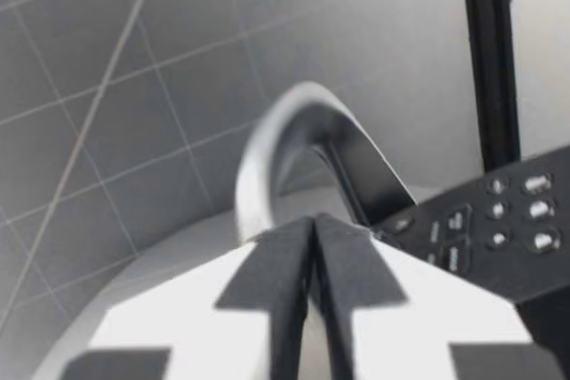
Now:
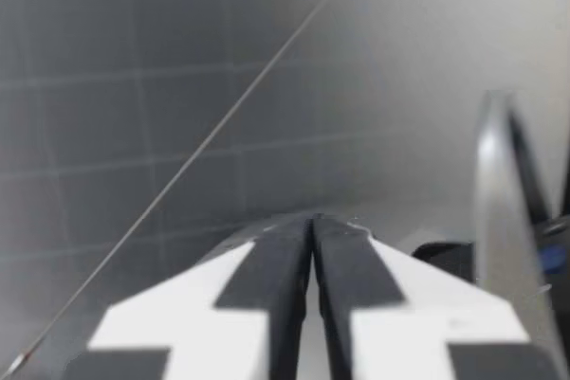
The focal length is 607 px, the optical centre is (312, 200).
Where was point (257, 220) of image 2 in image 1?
[151, 246]
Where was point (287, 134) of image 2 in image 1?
[152, 154]
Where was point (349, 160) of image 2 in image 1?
[230, 160]
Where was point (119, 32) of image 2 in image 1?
out of view
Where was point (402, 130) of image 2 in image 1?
hidden
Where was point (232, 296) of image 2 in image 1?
on the gripper
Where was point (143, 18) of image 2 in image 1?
out of view
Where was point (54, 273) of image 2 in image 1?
out of view
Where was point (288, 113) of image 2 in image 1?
[145, 133]
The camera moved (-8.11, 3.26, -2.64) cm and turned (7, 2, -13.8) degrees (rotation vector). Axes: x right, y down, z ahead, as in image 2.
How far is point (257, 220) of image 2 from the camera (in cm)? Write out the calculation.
Match in image 1: (151, 246)
Lens distortion: small
Corrected for the turn = (151, 246) rotated by (-7, -2, 13.8) degrees = (111, 278)
Shift in x = 111 − 257 = -146 px
Pixels from centre = 111 − 312 = -201 px
Depth = (focal length × move right − pixels from centre × move ahead) ÷ shift = (607 × (-8.11) − (-201) × (-2.64)) ÷ (-146) = (-4922.77 − 530.64) ÷ (-146) = -5453.41 ÷ (-146) = 37.4 cm
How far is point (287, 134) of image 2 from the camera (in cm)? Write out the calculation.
Match in image 1: (152, 154)
Lens distortion: small
Corrected for the turn = (152, 154) rotated by (-7, -2, 13.8) degrees = (137, 188)
Shift in x = 137 − 287 = -150 px
Pixels from centre = 137 − 312 = -175 px
Depth = (focal length × move right − pixels from centre × move ahead) ÷ shift = (607 × (-8.11) − (-175) × (-2.64)) ÷ (-150) = (-4922.77 − 462) ÷ (-150) = -5384.77 ÷ (-150) = 35.9 cm
